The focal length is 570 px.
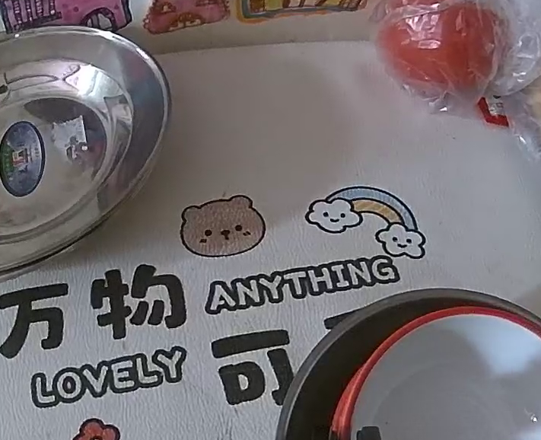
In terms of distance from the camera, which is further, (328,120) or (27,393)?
(328,120)

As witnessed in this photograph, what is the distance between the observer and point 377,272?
0.843ft

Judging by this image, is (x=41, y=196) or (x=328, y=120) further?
(x=328, y=120)

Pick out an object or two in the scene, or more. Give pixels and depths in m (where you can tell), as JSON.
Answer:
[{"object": "bagged red ball", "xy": [440, 39], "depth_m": 0.286}, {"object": "grey metal plate", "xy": [318, 381]}, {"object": "steel dish", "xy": [14, 153], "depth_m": 0.272}, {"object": "printed mat", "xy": [112, 351], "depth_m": 0.226}]

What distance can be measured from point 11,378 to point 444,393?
172 millimetres

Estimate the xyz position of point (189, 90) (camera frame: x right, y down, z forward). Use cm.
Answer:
(-4.7, -7.4, 31.8)

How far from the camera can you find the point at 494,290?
0.256 meters

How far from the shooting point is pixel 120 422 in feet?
0.683

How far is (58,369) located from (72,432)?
28 millimetres

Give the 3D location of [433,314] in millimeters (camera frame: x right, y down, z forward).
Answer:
(48, 27, 161)

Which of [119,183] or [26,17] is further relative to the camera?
[26,17]

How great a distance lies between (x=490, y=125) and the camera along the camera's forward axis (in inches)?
12.77

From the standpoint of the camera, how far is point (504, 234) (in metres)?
0.277

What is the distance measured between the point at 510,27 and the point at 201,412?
0.851 ft

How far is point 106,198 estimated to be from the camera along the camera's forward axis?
0.236m

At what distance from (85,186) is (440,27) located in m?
0.197

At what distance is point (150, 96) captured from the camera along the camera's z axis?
0.882 feet

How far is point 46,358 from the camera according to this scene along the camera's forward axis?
0.221m
